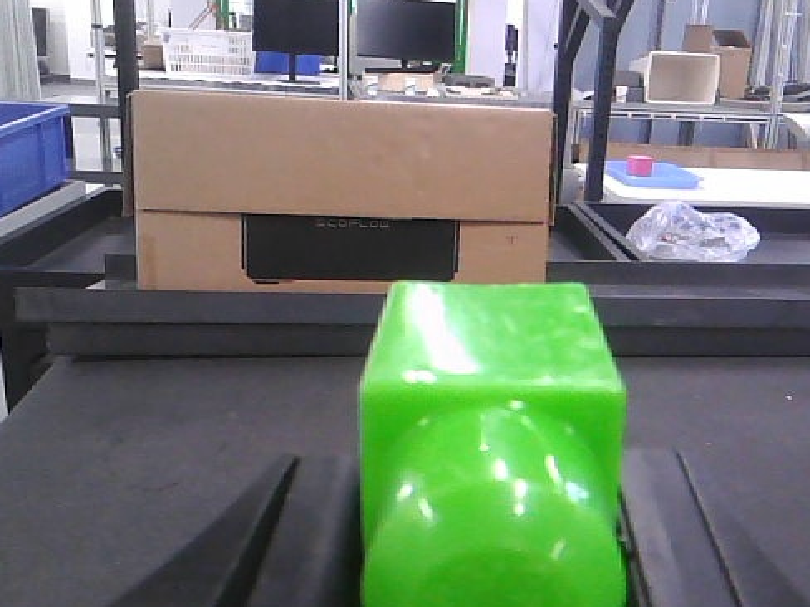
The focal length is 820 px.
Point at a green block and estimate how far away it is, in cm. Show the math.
Location: (492, 385)
Endpoints: (361, 495), (619, 495)
Size in pixels = 619 - 361 = 258 px
Real size ≈ 2.9 cm
Distance = focal length * real size / size in pixels = 820 * 2.9 / 258 = 9.2 cm
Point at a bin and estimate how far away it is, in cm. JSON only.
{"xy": [9, 160], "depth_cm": 143.0}
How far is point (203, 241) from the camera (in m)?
0.872
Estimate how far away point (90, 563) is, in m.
0.562
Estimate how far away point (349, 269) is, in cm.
90.2
